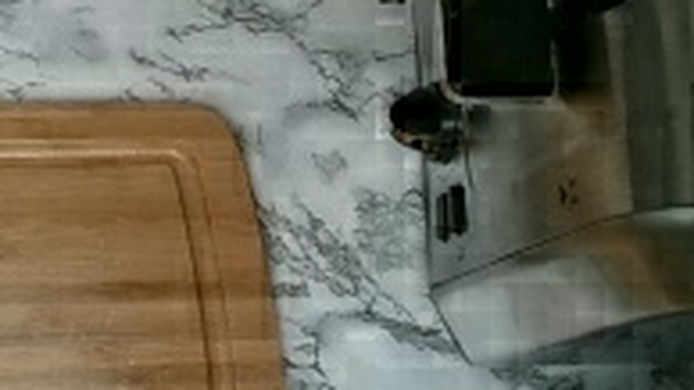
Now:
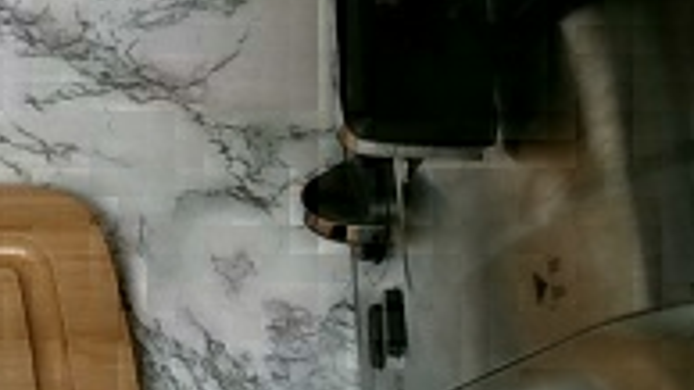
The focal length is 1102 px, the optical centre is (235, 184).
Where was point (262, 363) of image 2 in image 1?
[351, 235]
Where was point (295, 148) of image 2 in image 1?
[377, 68]
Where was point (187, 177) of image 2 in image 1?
[293, 92]
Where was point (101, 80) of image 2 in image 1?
[225, 15]
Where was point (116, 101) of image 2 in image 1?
[237, 32]
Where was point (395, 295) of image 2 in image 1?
[458, 189]
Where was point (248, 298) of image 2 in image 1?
[341, 186]
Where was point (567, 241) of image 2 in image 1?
[583, 167]
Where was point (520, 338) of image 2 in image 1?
[550, 226]
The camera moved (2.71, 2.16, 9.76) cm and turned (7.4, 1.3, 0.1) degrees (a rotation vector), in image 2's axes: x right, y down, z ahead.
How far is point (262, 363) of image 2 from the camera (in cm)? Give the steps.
Match in image 1: (351, 235)
Lens distortion: small
Without the rotation = (351, 235) rotated by (-7.4, -1.3, -0.1) degrees = (327, 379)
Disparity in x = 327 - 262 = 65 px
Pixels from centre = 327 - 235 = 92 px
Depth = (focal length * move right - pixels from centre * move ahead) / disparity = (1102 * 2.71 - 92 * 9.76) / 65 = (2986.42 - 897.92) / 65 = 2088.5 / 65 = 32.1 cm
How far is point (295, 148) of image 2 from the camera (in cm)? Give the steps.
Match in image 1: (377, 68)
Lens distortion: small
Without the rotation = (377, 68) rotated by (-7.4, -1.3, -0.1) degrees = (351, 211)
Disparity in y = 211 - 148 = 63 px
Pixels from centre = 211 - 184 = 27 px
Depth = (focal length * move down - pixels from centre * move ahead) / disparity = (1102 * 2.16 - 27 * 9.76) / 63 = (2380.32 - 263.52) / 63 = 2116.8 / 63 = 33.6 cm
